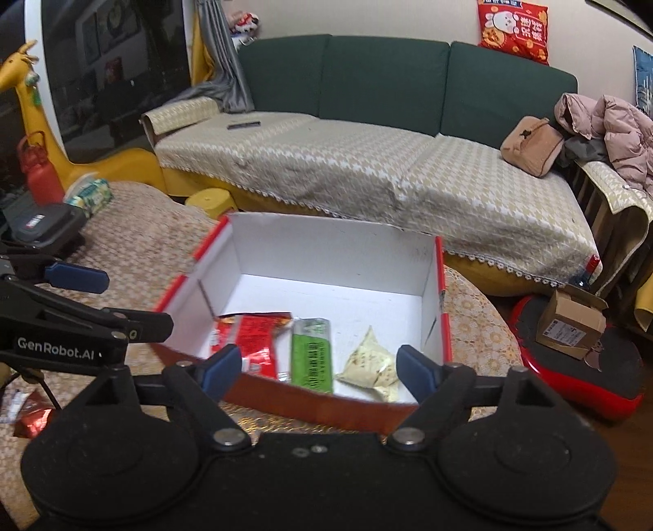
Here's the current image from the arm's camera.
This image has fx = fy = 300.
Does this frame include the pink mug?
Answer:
No
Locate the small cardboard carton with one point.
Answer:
(571, 322)
